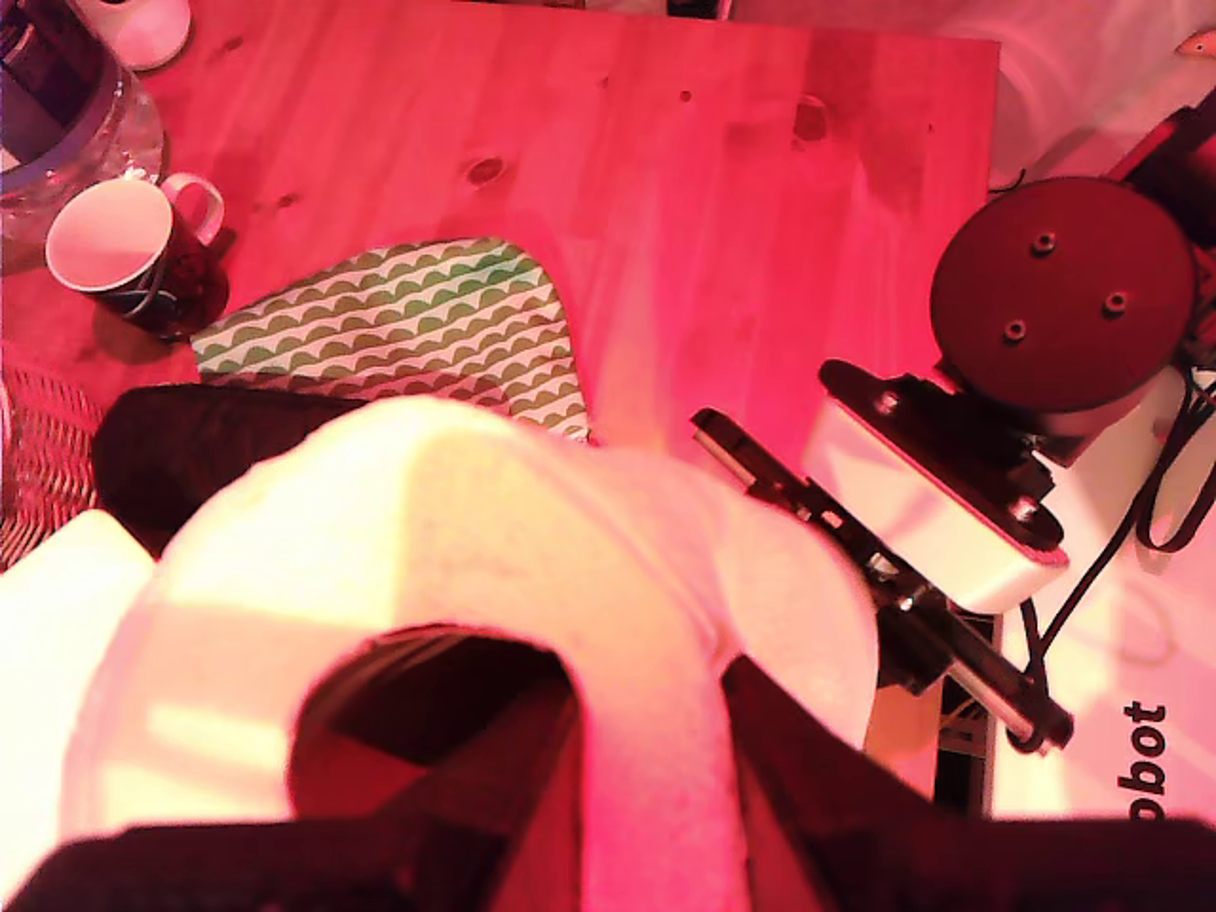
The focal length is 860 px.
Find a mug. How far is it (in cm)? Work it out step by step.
Pixel: (124, 247)
Edges: (132, 179), (139, 325)
Size in pixels = sqrt((139 - 132)^2 + (325 - 179)^2) = 146 px
Actual size: about 9.2 cm
Depth = focal length * actual size / size in pixels = 860 * 9.2 / 146 = 54.2 cm
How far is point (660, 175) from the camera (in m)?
0.603
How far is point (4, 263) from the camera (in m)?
0.634
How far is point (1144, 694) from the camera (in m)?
0.447
